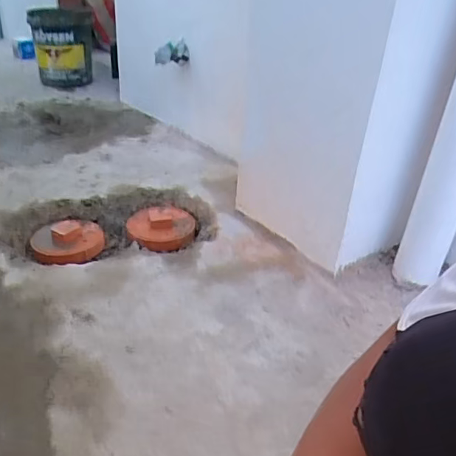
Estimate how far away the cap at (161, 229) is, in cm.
119.7
